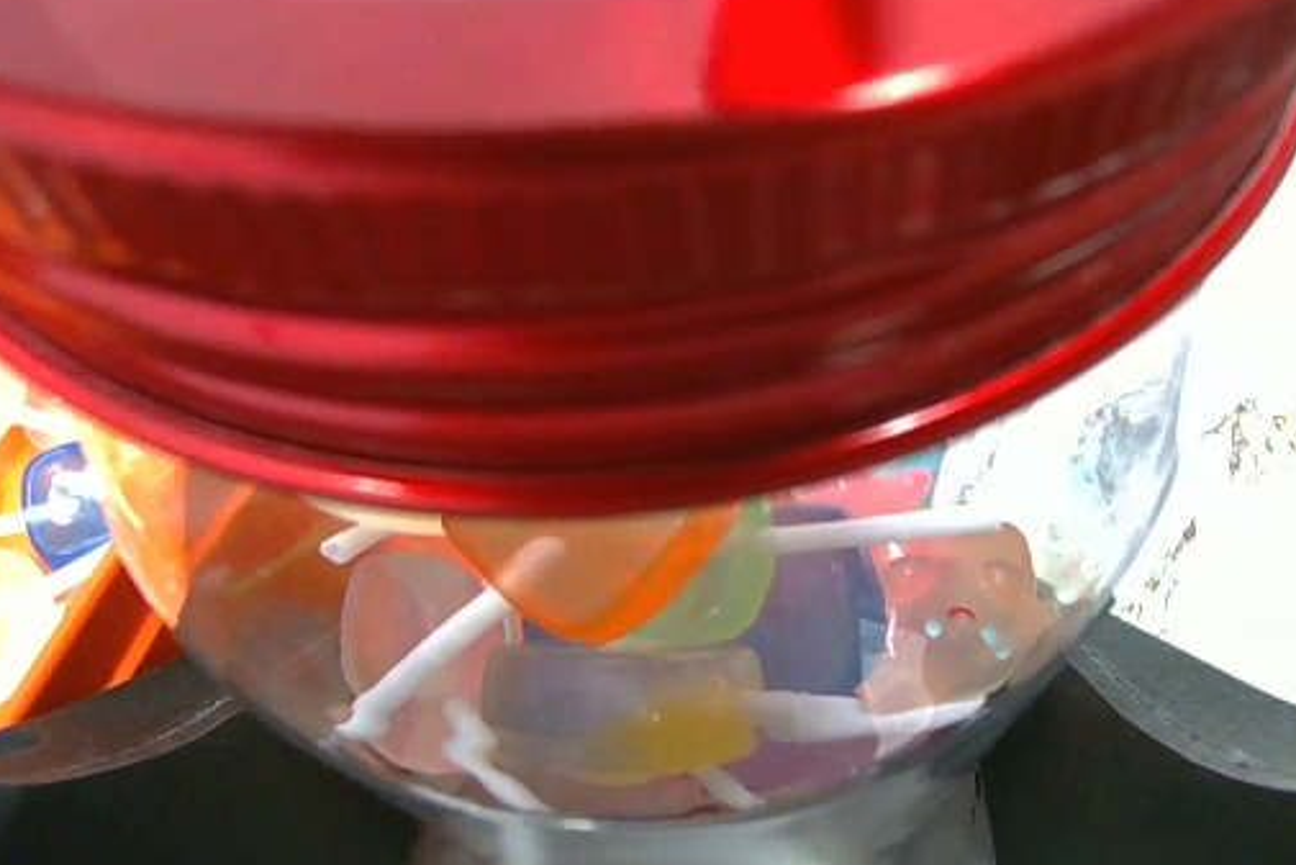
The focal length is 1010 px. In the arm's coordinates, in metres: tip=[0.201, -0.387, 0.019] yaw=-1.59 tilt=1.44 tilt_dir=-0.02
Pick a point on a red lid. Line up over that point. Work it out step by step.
Red lid: at (519, 155)
Spot straight below the gripper: (714, 561)
Error right in the image: about -0.001 m
Error up in the image: about -0.034 m (as if seen from straight overhead; perspective puts the point's pixel above the landing spot)
Image right, in the arm's axes = (cos(yaw), sin(yaw)) = (cos(-1.59), sin(-1.59)) = (-0.019, -1.000)
Image up, in the arm's axes = (-sin(yaw), cos(yaw)) = (1.000, -0.019)
Move = error right * image right + error up * image up = -0.001 * (-0.019, -1.000) + (-0.034) * (1.000, -0.019) = (-0.034, 0.002) m
New position = tip + move = (0.201, -0.387) + (-0.034, 0.002) = (0.167, -0.385) m
Distance to move = sqrt((-0.034)^2 + 0.002^2) = 0.034 m
Already lined up (within 0.02 m)? 0.034 >= 0.02, so no
